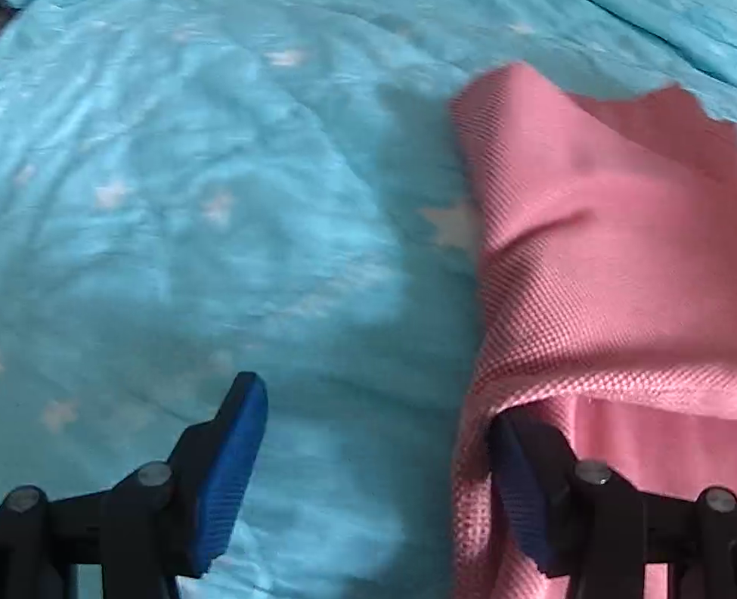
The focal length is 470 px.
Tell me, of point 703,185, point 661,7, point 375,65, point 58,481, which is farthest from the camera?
point 661,7

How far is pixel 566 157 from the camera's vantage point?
148mm

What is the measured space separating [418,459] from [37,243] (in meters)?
0.246

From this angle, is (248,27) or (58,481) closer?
(58,481)

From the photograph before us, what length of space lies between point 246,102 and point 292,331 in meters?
0.148

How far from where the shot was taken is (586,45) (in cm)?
38.9

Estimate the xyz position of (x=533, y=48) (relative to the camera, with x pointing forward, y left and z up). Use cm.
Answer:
(25.4, -10.6, 15.9)

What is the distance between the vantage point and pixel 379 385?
5.21 inches

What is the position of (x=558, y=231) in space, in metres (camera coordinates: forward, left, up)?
(0.134, -0.059, 0.020)

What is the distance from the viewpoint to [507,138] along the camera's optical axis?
149 mm

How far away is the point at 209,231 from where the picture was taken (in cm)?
18.4

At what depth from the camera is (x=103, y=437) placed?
0.138 m

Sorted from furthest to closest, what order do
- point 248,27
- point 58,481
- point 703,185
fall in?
point 248,27 > point 703,185 > point 58,481

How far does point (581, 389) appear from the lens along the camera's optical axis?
10.1 centimetres

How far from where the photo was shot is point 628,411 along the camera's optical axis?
12.2 centimetres

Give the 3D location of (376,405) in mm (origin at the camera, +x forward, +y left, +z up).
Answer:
(129, -2, -30)

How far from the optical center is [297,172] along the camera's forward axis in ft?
0.622

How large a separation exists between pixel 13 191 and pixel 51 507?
0.993 feet

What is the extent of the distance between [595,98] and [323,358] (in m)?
0.187

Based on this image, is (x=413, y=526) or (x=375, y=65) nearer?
(x=413, y=526)

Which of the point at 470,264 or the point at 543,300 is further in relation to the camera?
the point at 470,264

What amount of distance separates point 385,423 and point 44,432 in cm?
13.4

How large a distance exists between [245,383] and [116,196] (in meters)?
0.174
